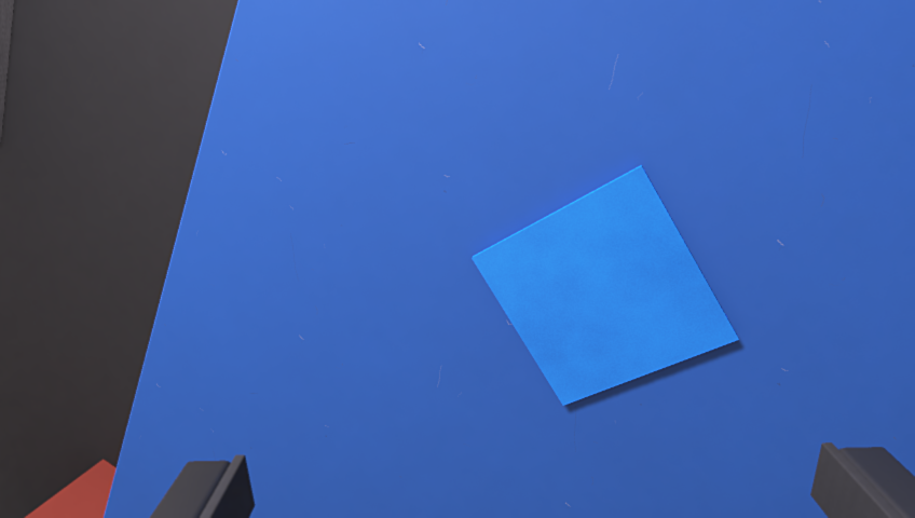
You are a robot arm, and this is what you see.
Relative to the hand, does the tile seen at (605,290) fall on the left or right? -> right
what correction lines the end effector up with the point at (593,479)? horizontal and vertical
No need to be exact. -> right by 2 inches; down by 6 inches
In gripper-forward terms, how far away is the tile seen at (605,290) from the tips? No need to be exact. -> 7 inches
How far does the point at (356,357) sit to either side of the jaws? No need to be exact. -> left by 3 inches
